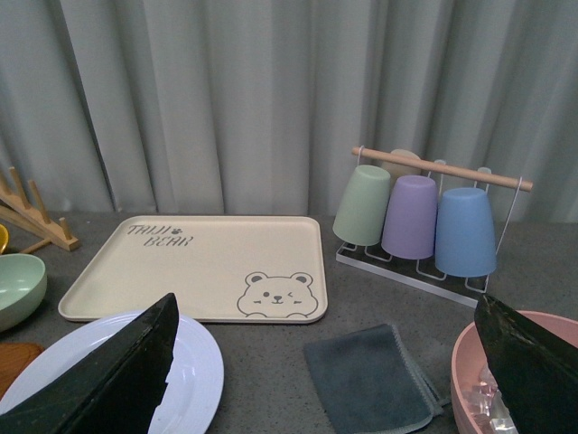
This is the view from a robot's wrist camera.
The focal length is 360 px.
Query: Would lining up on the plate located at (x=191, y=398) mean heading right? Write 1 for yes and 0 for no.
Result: 0
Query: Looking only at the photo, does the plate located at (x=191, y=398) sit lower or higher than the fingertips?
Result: lower
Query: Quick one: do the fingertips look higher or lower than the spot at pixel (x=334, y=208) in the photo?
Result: lower
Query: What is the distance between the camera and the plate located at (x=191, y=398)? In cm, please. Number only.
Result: 37.1
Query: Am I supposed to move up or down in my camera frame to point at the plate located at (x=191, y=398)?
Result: down
